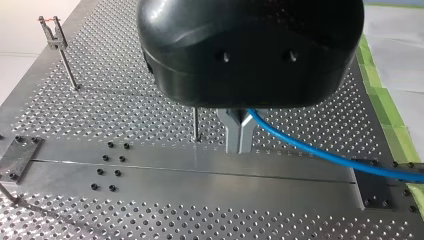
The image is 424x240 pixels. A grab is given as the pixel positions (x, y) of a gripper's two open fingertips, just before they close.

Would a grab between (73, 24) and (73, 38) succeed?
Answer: No

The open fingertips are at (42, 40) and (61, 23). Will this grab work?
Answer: Yes

